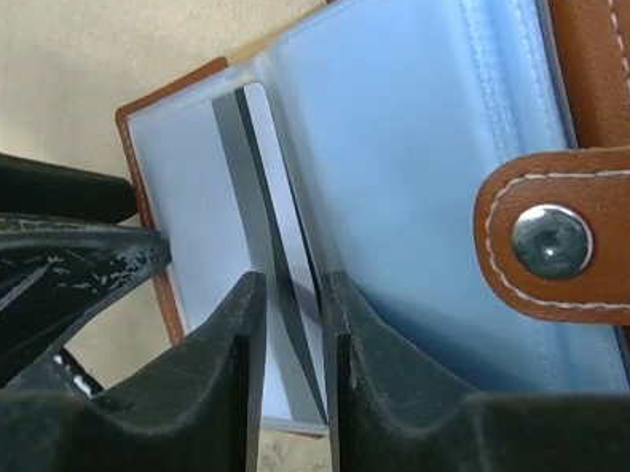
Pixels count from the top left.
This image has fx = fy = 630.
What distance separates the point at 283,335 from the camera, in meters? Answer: 0.158 meters
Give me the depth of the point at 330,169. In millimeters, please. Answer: 130 millimeters
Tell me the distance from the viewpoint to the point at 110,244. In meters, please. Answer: 0.171 meters
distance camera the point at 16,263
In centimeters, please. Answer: 15.6 centimeters
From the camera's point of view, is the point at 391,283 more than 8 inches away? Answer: no
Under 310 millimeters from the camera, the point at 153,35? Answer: yes
